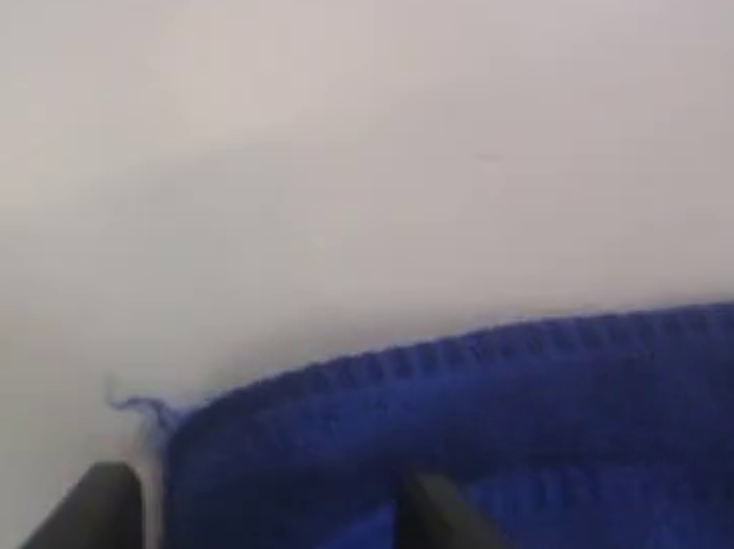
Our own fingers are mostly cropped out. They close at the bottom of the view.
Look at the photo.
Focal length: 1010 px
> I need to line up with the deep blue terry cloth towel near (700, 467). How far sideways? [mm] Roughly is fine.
72 millimetres right
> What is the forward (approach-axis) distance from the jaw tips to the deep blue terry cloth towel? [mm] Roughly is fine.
Roughly 38 millimetres
